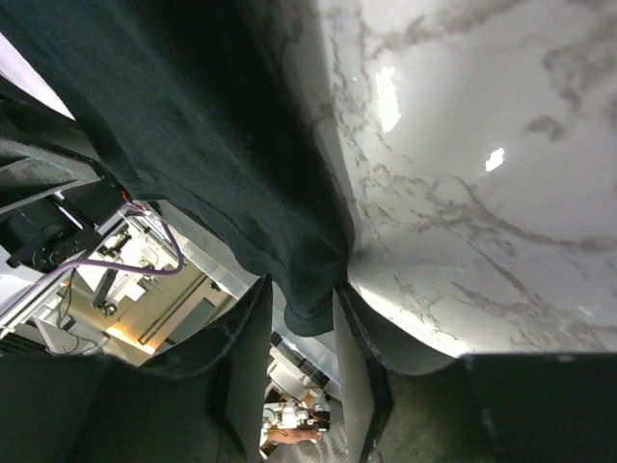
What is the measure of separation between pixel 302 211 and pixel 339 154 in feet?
0.07

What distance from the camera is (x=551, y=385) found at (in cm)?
3.2

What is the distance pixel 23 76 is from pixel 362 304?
1.605 ft

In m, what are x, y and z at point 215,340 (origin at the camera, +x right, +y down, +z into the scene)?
(-0.020, 0.024, 0.084)

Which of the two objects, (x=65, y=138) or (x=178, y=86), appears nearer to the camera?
(x=178, y=86)

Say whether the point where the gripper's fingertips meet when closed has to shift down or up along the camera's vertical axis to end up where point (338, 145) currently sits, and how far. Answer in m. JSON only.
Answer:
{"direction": "up", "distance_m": 0.039}

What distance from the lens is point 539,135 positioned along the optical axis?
47 millimetres

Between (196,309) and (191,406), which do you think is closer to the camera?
(191,406)

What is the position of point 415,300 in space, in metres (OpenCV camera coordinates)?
(0.035, 0.022, 0.121)

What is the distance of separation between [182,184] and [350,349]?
0.447 ft

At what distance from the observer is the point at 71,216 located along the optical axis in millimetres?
457

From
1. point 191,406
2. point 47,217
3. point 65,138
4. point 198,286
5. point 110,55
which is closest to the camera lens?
point 191,406

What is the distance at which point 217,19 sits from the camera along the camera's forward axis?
2.68 inches

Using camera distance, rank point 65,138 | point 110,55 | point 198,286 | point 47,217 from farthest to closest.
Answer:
1. point 198,286
2. point 47,217
3. point 65,138
4. point 110,55

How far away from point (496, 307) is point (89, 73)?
168 millimetres

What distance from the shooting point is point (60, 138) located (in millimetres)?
233

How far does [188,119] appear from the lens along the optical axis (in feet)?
0.39

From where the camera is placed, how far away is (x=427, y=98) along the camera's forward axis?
5.4 centimetres

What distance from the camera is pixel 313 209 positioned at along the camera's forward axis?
0.10m

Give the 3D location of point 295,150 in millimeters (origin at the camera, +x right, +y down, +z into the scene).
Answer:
(-3, -19, 87)

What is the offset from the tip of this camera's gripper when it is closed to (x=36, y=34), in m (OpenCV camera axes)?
(-0.112, -0.104, 0.008)

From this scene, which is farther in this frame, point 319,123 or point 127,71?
point 127,71

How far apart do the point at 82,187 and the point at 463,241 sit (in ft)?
1.62

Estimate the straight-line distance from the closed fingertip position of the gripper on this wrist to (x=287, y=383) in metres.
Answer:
0.96

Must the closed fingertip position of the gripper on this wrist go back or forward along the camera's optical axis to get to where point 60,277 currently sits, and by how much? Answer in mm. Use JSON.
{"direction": "forward", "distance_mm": 638}

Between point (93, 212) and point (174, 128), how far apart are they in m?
0.40

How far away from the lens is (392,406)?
2.03 inches
